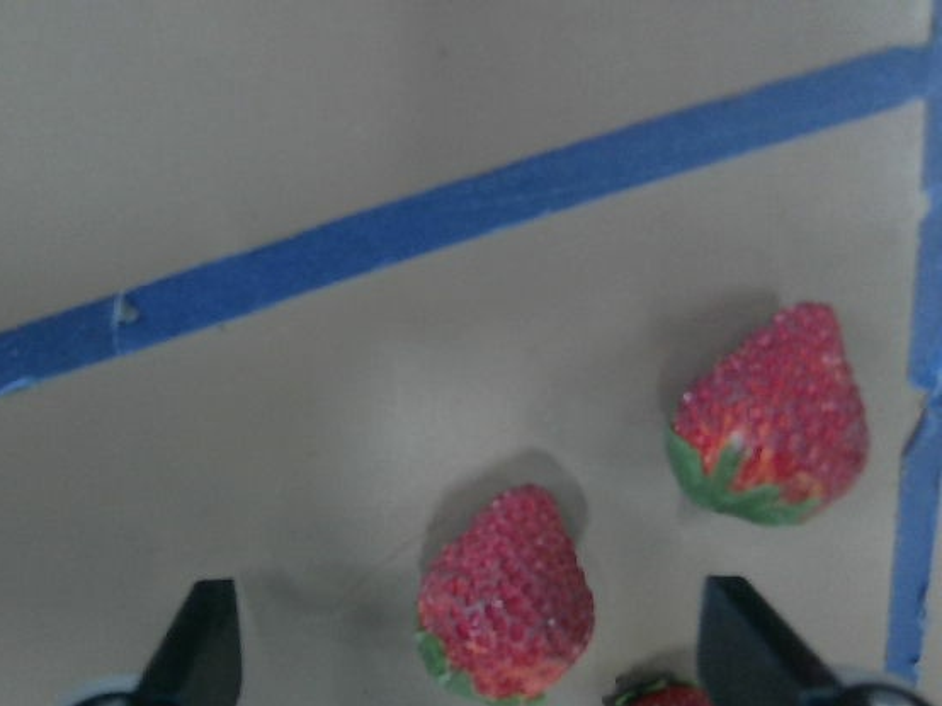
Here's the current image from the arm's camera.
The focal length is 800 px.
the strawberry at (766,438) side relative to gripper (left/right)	Right
